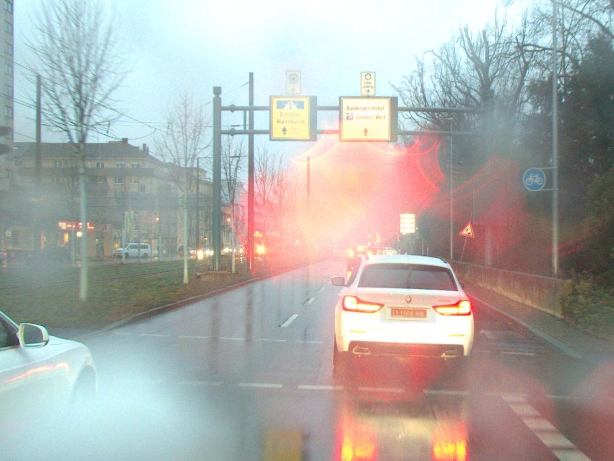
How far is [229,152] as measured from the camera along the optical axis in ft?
108

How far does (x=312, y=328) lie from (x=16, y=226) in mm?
78158

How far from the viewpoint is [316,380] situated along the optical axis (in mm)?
9589

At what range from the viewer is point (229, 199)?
32.9 metres

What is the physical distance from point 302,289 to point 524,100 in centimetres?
1370

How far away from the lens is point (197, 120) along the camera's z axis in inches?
1283

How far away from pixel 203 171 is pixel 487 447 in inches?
970

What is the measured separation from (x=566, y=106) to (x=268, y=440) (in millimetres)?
17065

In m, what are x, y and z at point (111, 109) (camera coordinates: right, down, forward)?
(-4.39, -2.60, 18.86)

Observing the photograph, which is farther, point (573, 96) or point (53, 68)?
point (573, 96)

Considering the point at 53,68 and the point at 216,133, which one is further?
the point at 216,133

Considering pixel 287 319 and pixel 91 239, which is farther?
pixel 91 239

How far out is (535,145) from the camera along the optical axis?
70.6ft

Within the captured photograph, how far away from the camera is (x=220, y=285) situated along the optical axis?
101 feet

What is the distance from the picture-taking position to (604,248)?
700 inches

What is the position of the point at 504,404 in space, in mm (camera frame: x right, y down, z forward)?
(2299, 1933, 9296)

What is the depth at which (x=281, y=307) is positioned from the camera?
377 inches

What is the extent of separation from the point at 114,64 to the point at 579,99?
12295mm

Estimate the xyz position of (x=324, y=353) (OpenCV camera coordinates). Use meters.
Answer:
(0.20, 1.38, 9.62)

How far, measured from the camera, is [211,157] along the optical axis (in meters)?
32.9

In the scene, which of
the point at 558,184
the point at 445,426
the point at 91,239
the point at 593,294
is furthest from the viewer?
the point at 558,184

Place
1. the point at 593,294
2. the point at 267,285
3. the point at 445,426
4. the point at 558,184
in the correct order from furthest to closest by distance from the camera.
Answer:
the point at 267,285, the point at 558,184, the point at 593,294, the point at 445,426

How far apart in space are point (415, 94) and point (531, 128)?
445 inches
